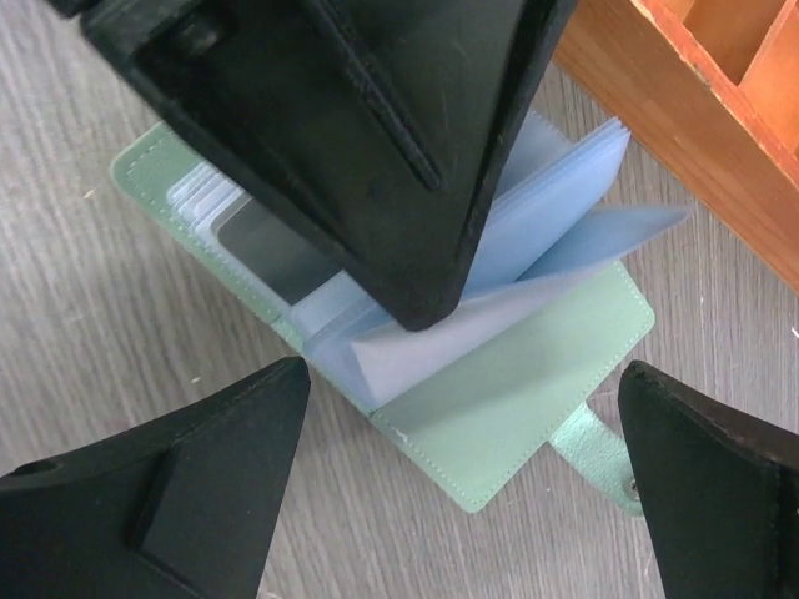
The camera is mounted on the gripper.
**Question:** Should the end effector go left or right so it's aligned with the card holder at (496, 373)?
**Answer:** Right.

